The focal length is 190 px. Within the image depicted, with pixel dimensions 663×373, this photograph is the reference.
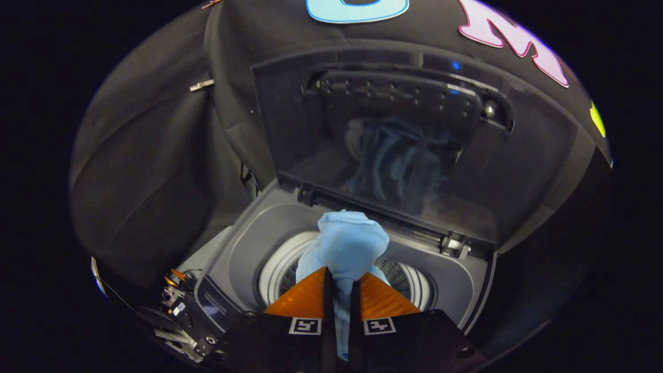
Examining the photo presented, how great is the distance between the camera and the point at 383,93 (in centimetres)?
13.7

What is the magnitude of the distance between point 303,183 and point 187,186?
818mm

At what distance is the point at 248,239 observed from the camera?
0.266 meters

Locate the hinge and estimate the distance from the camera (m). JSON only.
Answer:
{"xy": [453, 244], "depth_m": 0.217}

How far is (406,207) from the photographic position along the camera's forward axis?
229 mm

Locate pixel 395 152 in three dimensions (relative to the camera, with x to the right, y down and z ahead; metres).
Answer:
(0.064, -0.040, 0.180)

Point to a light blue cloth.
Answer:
[348,246]

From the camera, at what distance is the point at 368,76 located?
0.134 metres

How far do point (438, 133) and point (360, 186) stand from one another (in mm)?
130

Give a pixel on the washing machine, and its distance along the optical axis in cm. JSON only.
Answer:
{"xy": [241, 249], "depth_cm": 25.4}

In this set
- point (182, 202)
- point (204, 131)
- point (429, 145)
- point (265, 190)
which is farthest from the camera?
point (182, 202)

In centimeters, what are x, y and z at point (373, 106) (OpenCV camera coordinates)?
(3.6, -8.3, 15.2)

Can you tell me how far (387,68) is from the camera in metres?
0.126

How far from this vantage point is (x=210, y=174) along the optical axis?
838 mm

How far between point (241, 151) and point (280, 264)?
0.735 meters

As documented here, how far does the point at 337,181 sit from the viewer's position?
264 millimetres

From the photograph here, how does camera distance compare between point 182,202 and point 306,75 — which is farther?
point 182,202

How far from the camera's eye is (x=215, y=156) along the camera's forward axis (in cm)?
80.5

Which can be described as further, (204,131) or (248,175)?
(248,175)

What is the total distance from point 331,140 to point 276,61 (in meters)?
0.133
